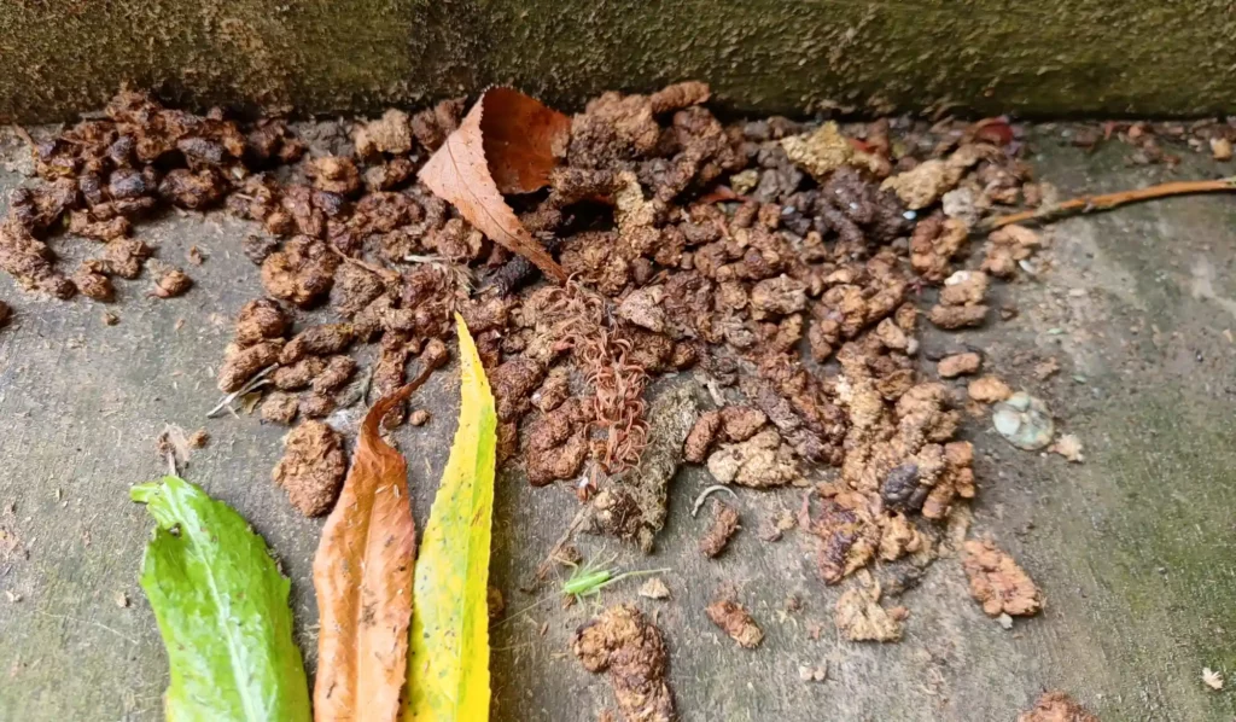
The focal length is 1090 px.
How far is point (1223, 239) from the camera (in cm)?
22.3
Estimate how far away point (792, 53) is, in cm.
21.8
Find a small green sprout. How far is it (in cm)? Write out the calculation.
Location: (598, 578)
Endpoints: (563, 584), (668, 569)
Span in pixels = √((668 - 563)² + (584 - 569)²) = 106 px
Physical span ≈ 1.8 cm
Distance = focal length × physical span / span in pixels = 1090 × 1.8 / 106 = 18.5 cm
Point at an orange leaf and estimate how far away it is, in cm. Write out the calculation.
Location: (512, 167)
Endpoints: (497, 88), (500, 244)
Span in pixels = √((500 - 497)² + (244 - 88)²) = 156 px
Physical span ≈ 3.0 cm
Distance = focal length × physical span / span in pixels = 1090 × 3.0 / 156 = 21.0 cm
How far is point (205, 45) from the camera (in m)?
0.202
